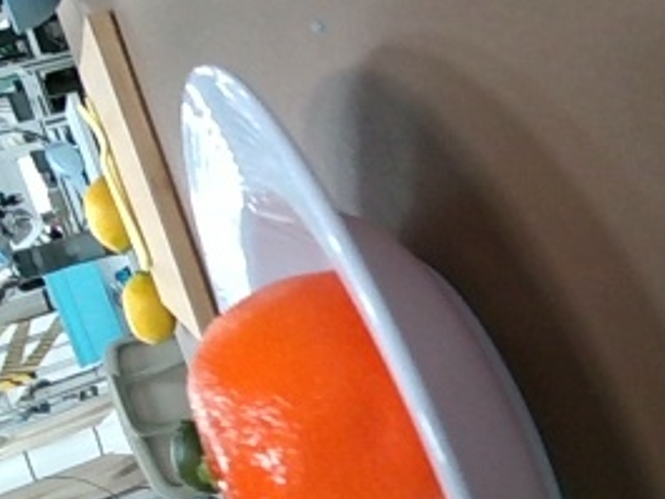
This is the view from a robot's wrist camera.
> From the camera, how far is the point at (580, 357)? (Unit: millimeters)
168
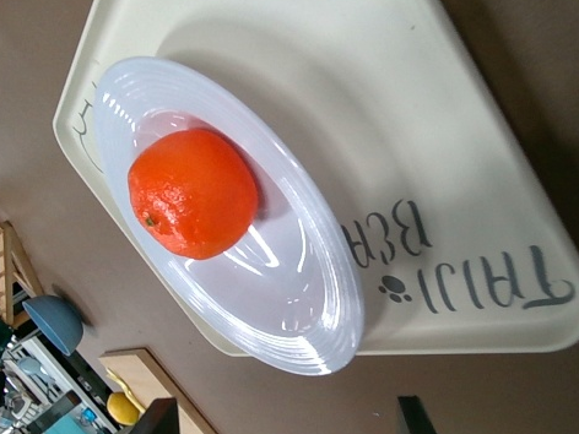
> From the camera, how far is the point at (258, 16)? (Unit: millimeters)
222
